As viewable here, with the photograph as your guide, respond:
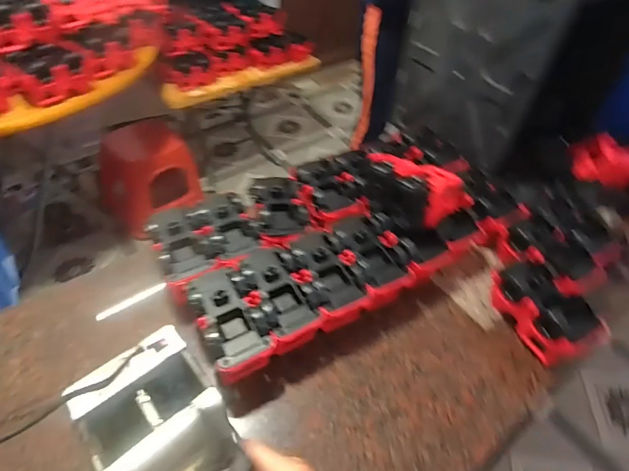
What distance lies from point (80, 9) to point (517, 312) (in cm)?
121.3

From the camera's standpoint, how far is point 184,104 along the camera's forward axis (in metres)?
1.348

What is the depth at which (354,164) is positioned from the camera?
801mm

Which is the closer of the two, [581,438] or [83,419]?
[83,419]

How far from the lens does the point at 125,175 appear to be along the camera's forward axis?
5.260 feet

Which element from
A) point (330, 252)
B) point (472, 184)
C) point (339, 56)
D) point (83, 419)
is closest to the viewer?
point (83, 419)

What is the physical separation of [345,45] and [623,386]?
2.217 meters

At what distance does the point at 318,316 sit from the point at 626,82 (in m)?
1.126

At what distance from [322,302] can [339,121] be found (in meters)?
1.890

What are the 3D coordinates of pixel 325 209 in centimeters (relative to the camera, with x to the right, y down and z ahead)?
(2.0, -5.0, 73.0)

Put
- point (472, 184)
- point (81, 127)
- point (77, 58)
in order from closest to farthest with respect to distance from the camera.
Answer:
1. point (472, 184)
2. point (77, 58)
3. point (81, 127)

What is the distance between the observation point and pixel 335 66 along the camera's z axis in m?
2.588

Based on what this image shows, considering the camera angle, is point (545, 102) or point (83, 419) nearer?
point (83, 419)

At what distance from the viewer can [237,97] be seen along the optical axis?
6.867 feet

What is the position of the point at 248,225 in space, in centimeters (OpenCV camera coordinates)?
(-11.4, -2.0, 66.8)

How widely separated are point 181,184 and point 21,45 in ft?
2.762

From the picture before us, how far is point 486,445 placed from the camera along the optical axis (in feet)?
1.836

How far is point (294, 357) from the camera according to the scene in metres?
0.615

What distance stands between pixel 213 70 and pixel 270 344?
4.221 ft

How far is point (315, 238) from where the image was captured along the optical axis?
65.6 centimetres

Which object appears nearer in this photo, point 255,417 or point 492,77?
point 255,417

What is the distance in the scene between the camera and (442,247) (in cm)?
68.4

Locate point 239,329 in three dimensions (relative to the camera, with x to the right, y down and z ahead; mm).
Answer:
(-104, 128, 558)
